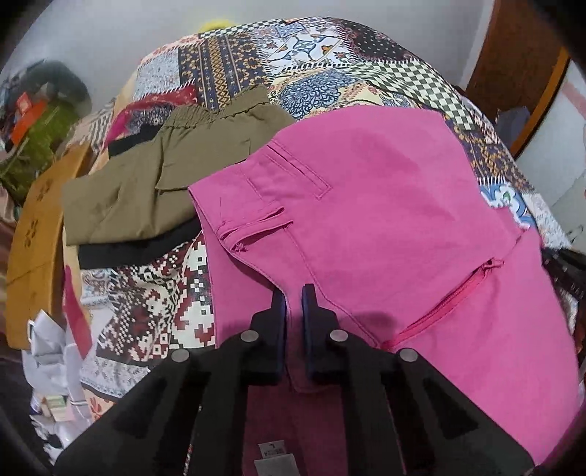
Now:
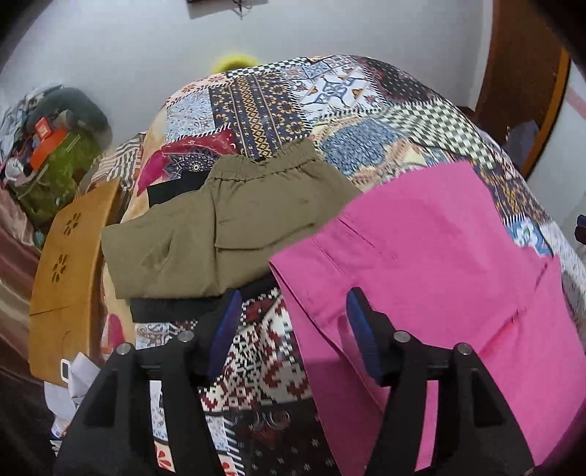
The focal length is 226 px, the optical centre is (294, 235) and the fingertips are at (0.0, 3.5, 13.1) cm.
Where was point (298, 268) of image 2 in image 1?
[215, 194]
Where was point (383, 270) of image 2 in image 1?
[314, 201]
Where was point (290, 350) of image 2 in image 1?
[202, 288]
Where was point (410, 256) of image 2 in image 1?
[349, 186]
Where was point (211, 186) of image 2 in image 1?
[162, 134]
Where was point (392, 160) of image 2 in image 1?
[343, 99]
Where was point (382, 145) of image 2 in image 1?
[337, 88]
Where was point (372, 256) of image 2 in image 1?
[302, 184]
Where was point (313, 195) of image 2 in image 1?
[256, 135]
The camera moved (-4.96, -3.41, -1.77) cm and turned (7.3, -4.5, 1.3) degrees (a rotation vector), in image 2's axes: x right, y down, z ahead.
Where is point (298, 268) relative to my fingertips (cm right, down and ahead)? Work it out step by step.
In image 1: (215, 194)
Lens distortion: small
Corrected for the turn = (215, 194) rotated by (-7.3, 4.5, -1.3) degrees = (235, 225)
Disparity in x = 235 − 298 = -63 px
Pixels from centre = 235 − 294 = -59 px
Depth = (focal length × move right − pixels from centre × move ahead) ÷ disparity = (226 × (-4.96) − (-59) × (-1.77)) ÷ (-63) = (-1120.96 − 104.43) ÷ (-63) = -1225.39 ÷ (-63) = 19.5 cm
Right of the camera = (x − centre x) × depth ÷ focal length = (298 − 294) × 19.5 ÷ 226 = 0.3 cm
Down from the camera = (y − centre y) × depth ÷ focal length = (268 − 235) × 19.5 ÷ 226 = 2.8 cm
From the fingertips = (right, down, depth) − fingertips = (0.3, 2.8, 19.5) − (0.0, 3.5, 13.1) = (0.3, -0.7, 6.4) cm
Would closing now pinch that exact spot? no
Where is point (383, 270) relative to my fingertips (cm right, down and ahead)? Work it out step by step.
In image 1: (314, 201)
Lens distortion: too large to triangulate
Depth ≈ 17.2 cm
Right of the camera ≈ 7.2 cm
Down from the camera ≈ 2.9 cm
From the fingertips = (right, down, depth) − fingertips = (7.2, 2.9, 17.2) − (0.0, 3.5, 13.1) = (7.2, -0.6, 4.1) cm
Would closing now pinch that exact spot? no
